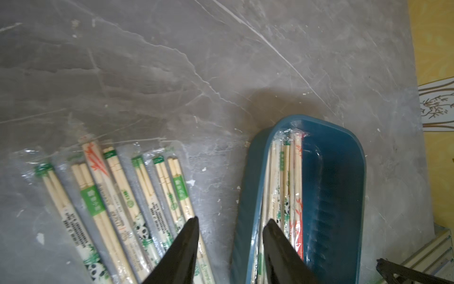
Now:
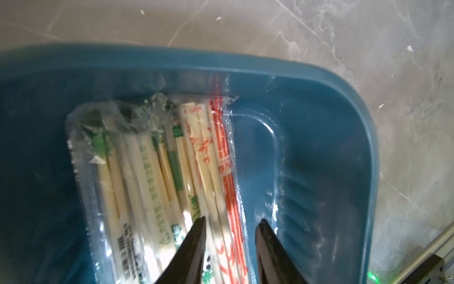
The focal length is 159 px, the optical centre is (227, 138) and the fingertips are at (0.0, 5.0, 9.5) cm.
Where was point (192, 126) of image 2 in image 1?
[296, 141]
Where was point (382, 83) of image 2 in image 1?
[365, 144]
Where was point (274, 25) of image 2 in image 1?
[319, 108]
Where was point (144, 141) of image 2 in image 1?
[282, 143]
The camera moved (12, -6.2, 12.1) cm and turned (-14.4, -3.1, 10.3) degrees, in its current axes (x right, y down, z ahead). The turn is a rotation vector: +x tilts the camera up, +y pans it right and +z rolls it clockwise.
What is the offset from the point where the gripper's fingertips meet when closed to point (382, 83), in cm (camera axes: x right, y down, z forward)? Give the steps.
Same point in image 1: (365, 144)
Lens distortion: small
Without the rotation = (365, 144) rotated by (14.4, 3.1, -10.3) degrees = (382, 74)
Disparity in y = 74 - 83 = -9 px, too small to triangulate
Depth by eye ~ 16.4 cm
Right of the camera ~ 16.1 cm
Down from the camera ~ -5.3 cm
Offset = (right, down, depth) - fingertips = (16.1, -5.3, 16.4) - (0.0, 5.0, 9.5) = (16.1, -10.3, 6.9) cm
Is that point where the fingertips would close? no
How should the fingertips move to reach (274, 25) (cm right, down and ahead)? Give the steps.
Same point in image 1: (319, 108)
Lens distortion: small
Without the rotation = (319, 108) rotated by (14.4, 3.1, -10.3) degrees = (329, 42)
Disparity in x = 329 - 274 = 55 px
Pixels from centre = 329 - 227 = 102 px
Depth = (focal length * move right - pixels from centre * move ahead) / disparity = (159 * 12 - 102 * 12.1) / 55 = (1908 - 1234.2) / 55 = 673.8 / 55 = 12.3 cm
Right of the camera ~ 3.7 cm
Down from the camera ~ -8.1 cm
Offset = (right, down, depth) - fingertips = (3.7, -8.1, 12.3) - (0.0, 5.0, 9.5) = (3.7, -13.1, 2.8) cm
Is that point where the fingertips would close? no
